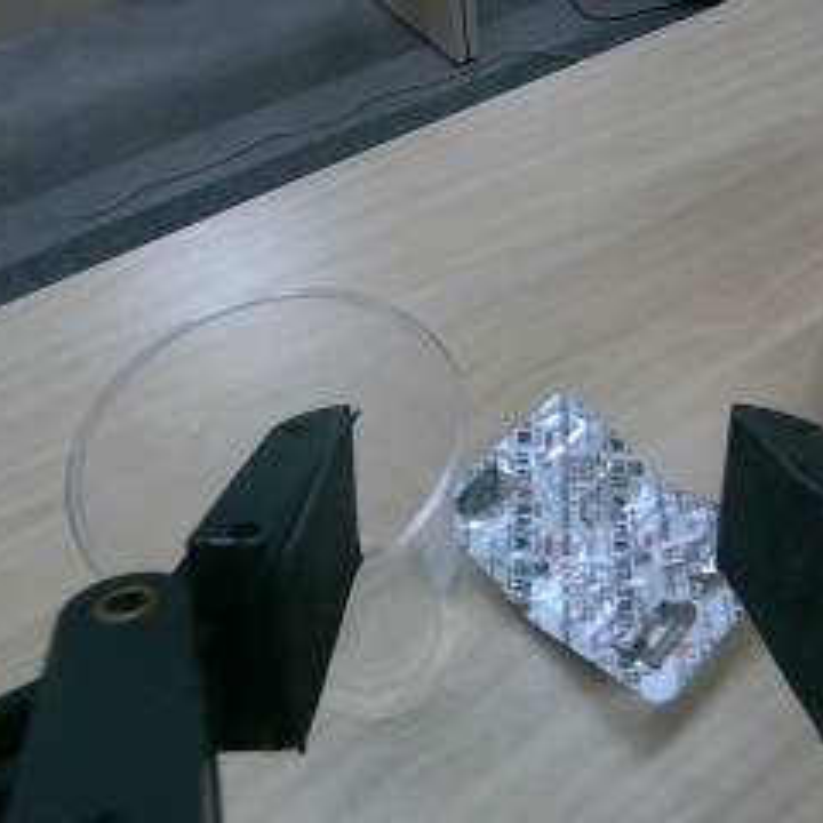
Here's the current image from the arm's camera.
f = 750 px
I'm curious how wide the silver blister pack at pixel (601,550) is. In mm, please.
55 millimetres
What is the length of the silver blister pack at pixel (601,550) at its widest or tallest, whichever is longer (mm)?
78 millimetres
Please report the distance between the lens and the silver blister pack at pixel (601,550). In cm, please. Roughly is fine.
20 centimetres
